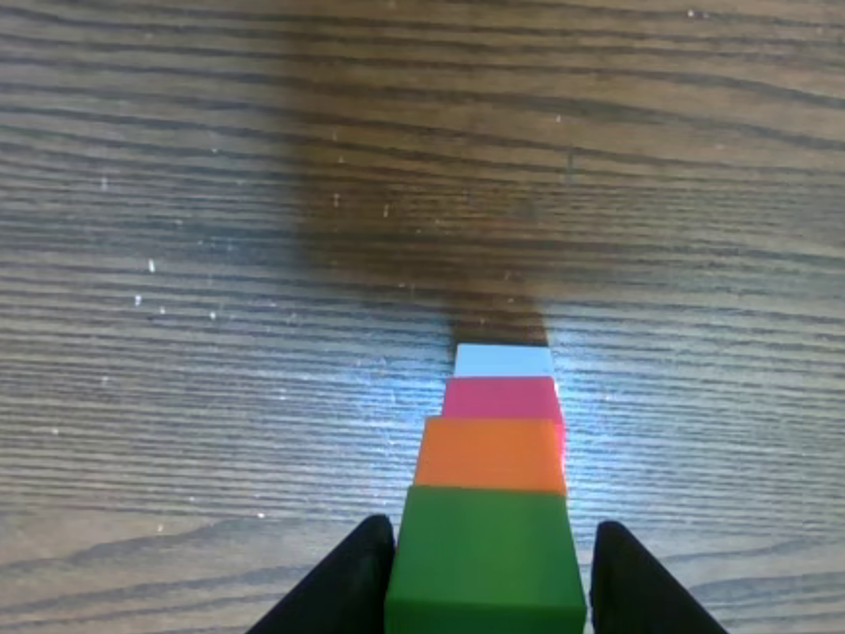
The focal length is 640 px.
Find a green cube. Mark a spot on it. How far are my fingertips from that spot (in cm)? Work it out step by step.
Where the fingertips would meet: at (491, 550), depth ≈ 9.9 cm
Green cube: at (485, 607), depth ≈ 7.6 cm
Forward = object depth - fingertip depth = 7.6 - 9.9 = -2.3 cm
Right of the fingertips ≈ -0.1 cm
Down from the fingertips ≈ 0.0 cm
Distance = sqrt(forward^2 + right^2 + down^2) = sqrt((-2.3)^2 + (-0.1)^2 + 0.0^2) = 2.3 cm
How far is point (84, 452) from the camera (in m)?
0.19
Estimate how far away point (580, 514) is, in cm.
20.0
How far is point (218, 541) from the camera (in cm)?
20.3
